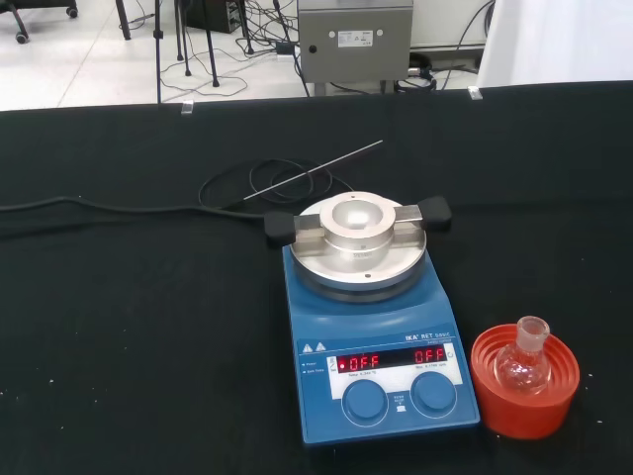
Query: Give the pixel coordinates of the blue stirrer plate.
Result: x=373, y=331
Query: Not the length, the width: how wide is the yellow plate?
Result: This image doesn't seem to have a yellow plate in it.
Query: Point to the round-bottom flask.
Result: x=523, y=361
